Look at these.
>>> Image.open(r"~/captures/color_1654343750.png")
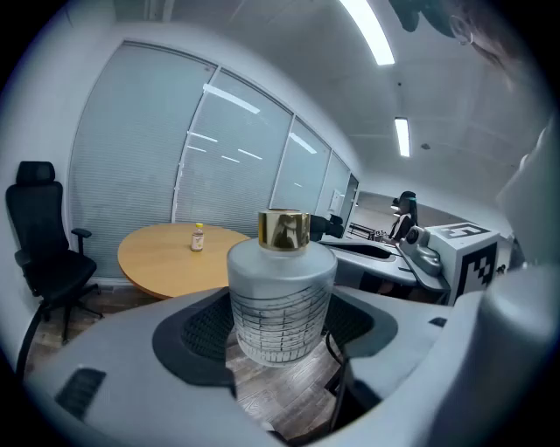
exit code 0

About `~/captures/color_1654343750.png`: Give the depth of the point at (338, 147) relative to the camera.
From where the picture was taken, the point at (338, 147) is about 2.40 m away.

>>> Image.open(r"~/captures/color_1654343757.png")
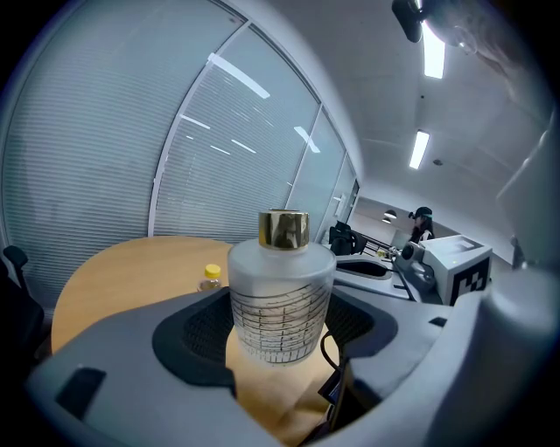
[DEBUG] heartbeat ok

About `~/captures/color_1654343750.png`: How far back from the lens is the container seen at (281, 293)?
By my estimate, the container seen at (281, 293) is 0.05 m from the camera.

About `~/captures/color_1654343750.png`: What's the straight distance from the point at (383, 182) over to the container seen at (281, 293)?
The direct distance between the point at (383, 182) and the container seen at (281, 293) works out to 4.50 m.

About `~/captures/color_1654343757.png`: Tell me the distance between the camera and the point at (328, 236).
The point at (328, 236) has a depth from the camera of 2.69 m.

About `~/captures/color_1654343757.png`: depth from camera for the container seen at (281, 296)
The range from the camera to the container seen at (281, 296) is 0.06 m.

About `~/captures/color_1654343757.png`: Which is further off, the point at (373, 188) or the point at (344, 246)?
For the point at (373, 188) versus the point at (344, 246), the deeper object is the point at (373, 188).

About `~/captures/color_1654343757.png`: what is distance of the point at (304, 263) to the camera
The range from the camera to the point at (304, 263) is 0.06 m.

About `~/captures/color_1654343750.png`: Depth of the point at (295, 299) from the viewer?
Seen from the camera, the point at (295, 299) lies at a depth of 0.06 m.

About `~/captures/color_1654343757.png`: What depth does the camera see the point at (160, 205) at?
The camera sees the point at (160, 205) at a depth of 0.59 m.

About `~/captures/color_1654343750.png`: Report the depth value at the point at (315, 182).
The camera depth at the point at (315, 182) is 2.23 m.

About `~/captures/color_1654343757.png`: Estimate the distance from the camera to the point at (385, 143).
The distance between the lens and the point at (385, 143) is 2.05 m.

